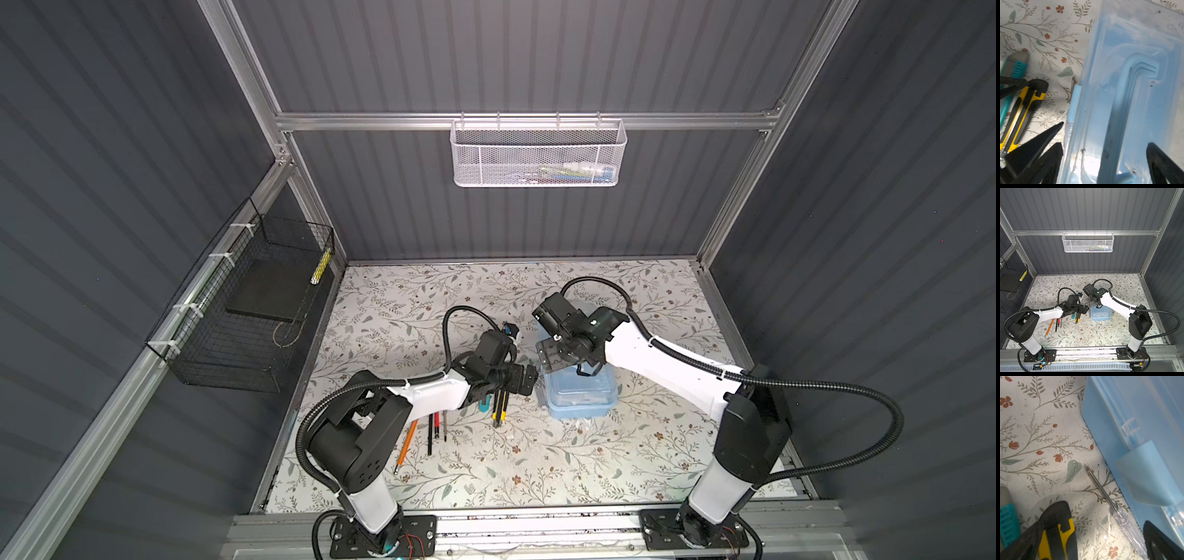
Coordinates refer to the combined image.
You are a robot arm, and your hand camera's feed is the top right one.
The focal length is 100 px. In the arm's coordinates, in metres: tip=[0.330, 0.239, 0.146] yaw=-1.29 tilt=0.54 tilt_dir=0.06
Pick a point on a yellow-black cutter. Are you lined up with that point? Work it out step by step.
Yellow-black cutter: at (1022, 114)
Where the gripper would land: (1095, 117)
Offset right in the image ~ -0.139 m
Offset up in the image ~ 0.011 m
Image right, in the arm's axes = (cos(yaw), sin(yaw)) = (cos(-1.29), sin(-1.29)) = (0.277, -0.961)
Image up, in the arm's axes = (-sin(yaw), cos(yaw)) = (0.961, 0.277)
Move = offset right * image right + offset up * image up = -0.139 * (0.277, -0.961) + 0.011 * (0.961, 0.277) = (-0.028, 0.137) m
New position = tip + move = (0.330, 0.239) + (-0.028, 0.137) = (0.302, 0.376) m
Length of the move = sqrt((-0.028)**2 + 0.137**2) = 0.140 m
Lined up (within 0.02 m)? 0.140 >= 0.02, so no
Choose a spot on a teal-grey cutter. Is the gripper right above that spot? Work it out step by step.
Teal-grey cutter: at (1002, 108)
Where the gripper would land: (1095, 117)
Offset right in the image ~ -0.178 m
Offset up in the image ~ 0.022 m
Image right, in the arm's axes = (cos(yaw), sin(yaw)) = (cos(-1.29), sin(-1.29)) = (0.277, -0.961)
Image up, in the arm's axes = (-sin(yaw), cos(yaw)) = (0.961, 0.277)
Move = offset right * image right + offset up * image up = -0.178 * (0.277, -0.961) + 0.022 * (0.961, 0.277) = (-0.028, 0.177) m
New position = tip + move = (0.330, 0.239) + (-0.028, 0.177) = (0.302, 0.416) m
Length of the move = sqrt((-0.028)**2 + 0.177**2) = 0.179 m
Lined up (within 0.02 m)? 0.179 >= 0.02, so no
